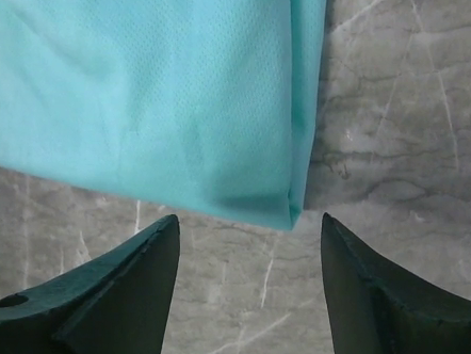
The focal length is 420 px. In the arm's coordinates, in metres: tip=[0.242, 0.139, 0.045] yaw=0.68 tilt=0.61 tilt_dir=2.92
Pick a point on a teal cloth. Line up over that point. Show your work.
Teal cloth: at (134, 59)
Going straight down, the gripper lands at: (264, 208)
Error right in the picture ≈ -0.046 m
Error up in the picture ≈ 0.056 m
Picture right, in the arm's axes = (cos(yaw), sin(yaw)) = (cos(0.68), sin(0.68)) = (0.778, 0.629)
Picture up, in the arm's axes = (-sin(yaw), cos(yaw)) = (-0.629, 0.778)
Move = error right × picture right + error up × picture up = -0.046 × (0.778, 0.629) + 0.056 × (-0.629, 0.778) = (-0.071, 0.015) m
New position = tip + move = (0.242, 0.139) + (-0.071, 0.015) = (0.171, 0.154) m
Distance to move = √((-0.071)² + 0.015²) = 0.073 m
Lined up to begin with (within 0.02 m)? 0.073 ≥ 0.02, so no
